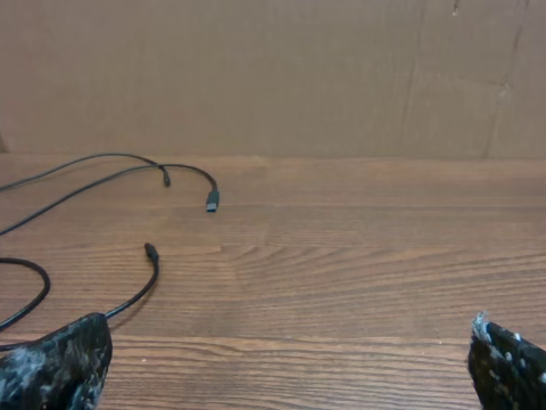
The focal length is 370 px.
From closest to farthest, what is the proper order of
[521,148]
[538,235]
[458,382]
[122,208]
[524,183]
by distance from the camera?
[458,382], [538,235], [122,208], [524,183], [521,148]

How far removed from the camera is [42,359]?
73 millimetres

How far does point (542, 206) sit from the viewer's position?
0.461 metres

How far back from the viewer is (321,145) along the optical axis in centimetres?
60.4

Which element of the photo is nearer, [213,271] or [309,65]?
[213,271]

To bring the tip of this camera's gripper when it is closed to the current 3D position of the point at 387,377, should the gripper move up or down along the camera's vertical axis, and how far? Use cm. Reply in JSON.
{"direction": "down", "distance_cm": 9.2}

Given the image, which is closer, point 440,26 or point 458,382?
point 458,382

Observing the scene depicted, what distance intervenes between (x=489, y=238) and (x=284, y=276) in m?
0.242

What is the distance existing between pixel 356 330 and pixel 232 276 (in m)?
0.131

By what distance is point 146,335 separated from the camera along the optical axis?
307 mm

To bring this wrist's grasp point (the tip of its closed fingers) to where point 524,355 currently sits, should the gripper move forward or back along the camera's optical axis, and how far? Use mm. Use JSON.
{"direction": "back", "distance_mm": 24}

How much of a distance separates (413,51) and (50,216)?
539 millimetres

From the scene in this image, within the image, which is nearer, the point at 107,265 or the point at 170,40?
the point at 107,265

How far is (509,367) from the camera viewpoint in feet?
0.249

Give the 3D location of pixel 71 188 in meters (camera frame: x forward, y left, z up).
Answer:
(0.538, 0.284, 0.023)

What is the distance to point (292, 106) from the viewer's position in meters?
0.578

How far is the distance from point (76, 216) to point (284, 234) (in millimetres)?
261

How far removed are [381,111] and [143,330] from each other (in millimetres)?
455

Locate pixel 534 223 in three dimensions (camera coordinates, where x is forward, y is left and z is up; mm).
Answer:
(428, -319, -23)

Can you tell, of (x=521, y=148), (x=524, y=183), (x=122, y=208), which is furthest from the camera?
(x=521, y=148)

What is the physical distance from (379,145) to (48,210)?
486mm

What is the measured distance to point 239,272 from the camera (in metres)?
0.370

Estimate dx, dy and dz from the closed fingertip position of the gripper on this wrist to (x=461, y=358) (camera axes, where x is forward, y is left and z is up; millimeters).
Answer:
(181, -141, -85)

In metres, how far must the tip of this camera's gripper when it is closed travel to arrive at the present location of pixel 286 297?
0.248

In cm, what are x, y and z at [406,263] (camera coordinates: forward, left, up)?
(37.4, -13.9, -6.1)

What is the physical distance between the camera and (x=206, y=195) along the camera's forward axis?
51.1cm

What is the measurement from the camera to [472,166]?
57.2cm
